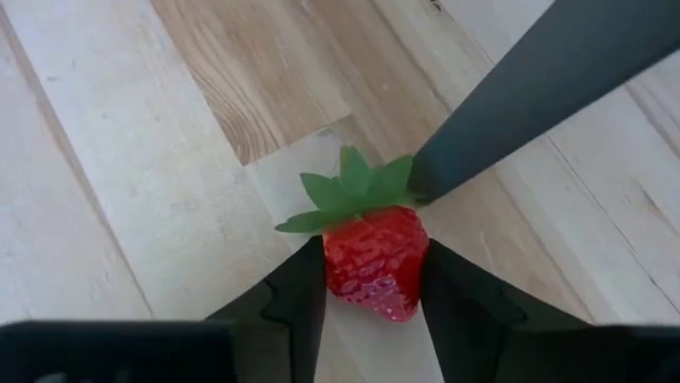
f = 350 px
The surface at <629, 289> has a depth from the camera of 0.12 meters.
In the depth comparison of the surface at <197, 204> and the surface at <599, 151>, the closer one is the surface at <197, 204>.
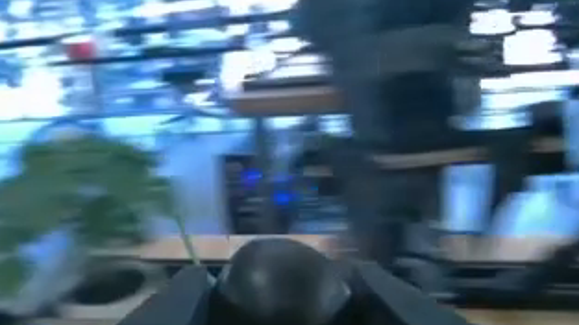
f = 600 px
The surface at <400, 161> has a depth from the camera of 0.42 meters.
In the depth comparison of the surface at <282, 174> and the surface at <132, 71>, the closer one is the surface at <282, 174>.
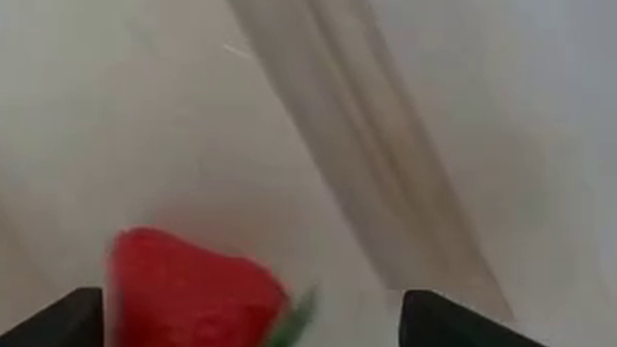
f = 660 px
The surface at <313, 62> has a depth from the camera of 0.12 meters.
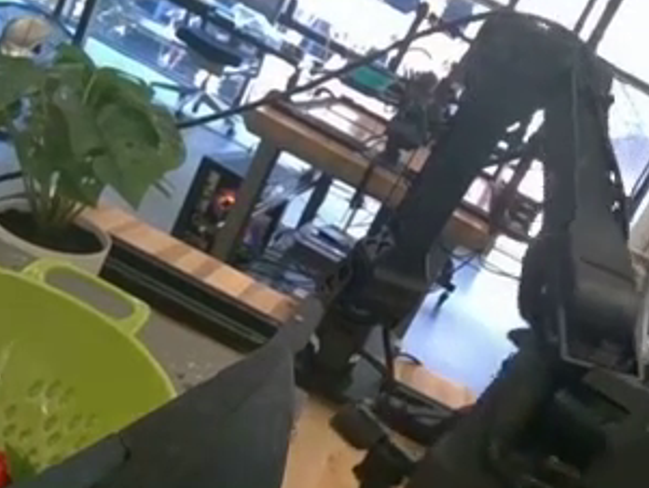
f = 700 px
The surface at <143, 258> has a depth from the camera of 0.80 meters.
